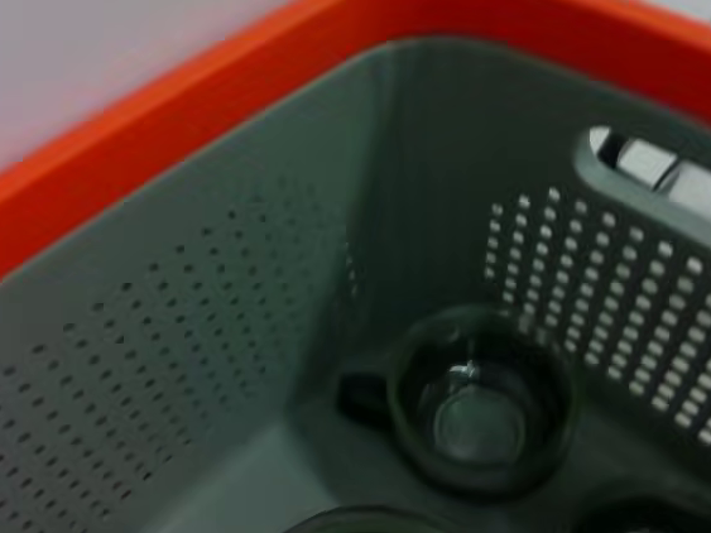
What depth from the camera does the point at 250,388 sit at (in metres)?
0.33

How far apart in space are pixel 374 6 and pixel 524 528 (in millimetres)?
213

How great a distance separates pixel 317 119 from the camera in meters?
0.26

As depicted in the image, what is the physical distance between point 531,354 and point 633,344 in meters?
0.05

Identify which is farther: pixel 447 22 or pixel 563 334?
pixel 563 334

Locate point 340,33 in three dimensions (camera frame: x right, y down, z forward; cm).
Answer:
(-0.5, -7.3, 24.1)

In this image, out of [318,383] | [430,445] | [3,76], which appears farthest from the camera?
[318,383]

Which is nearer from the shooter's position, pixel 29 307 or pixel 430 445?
pixel 29 307

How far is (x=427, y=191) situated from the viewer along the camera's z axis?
0.30m

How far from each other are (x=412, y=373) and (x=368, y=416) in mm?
29

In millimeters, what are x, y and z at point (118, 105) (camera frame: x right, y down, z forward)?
(-66, -45, 212)

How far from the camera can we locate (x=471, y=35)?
24.8 cm

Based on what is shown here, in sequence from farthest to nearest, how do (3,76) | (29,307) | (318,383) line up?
(318,383) → (29,307) → (3,76)

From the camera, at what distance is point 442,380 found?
1.135 feet

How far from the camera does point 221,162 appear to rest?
0.779ft

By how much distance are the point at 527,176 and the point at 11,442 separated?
193 mm

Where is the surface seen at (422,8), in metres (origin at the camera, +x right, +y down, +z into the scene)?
(0.021, -0.082, 0.245)

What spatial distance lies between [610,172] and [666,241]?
0.03 meters

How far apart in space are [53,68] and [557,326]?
219 mm

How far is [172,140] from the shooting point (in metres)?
0.22

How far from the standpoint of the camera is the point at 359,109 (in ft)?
0.87

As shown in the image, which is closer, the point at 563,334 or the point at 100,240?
the point at 100,240

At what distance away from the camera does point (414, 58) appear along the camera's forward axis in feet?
0.84
